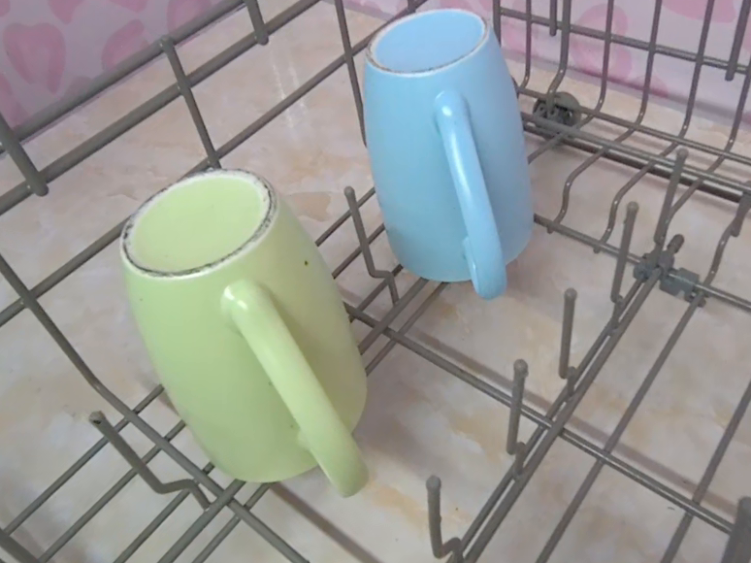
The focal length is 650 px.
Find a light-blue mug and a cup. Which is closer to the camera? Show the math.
Light-blue mug: pixel (447, 155), depth ≈ 28.0 cm
Cup: pixel (234, 297), depth ≈ 21.5 cm
Compare the depths: 21.5 < 28.0
Closer: cup
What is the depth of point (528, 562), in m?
0.290
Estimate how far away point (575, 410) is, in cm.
33.3
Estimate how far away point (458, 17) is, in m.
0.300
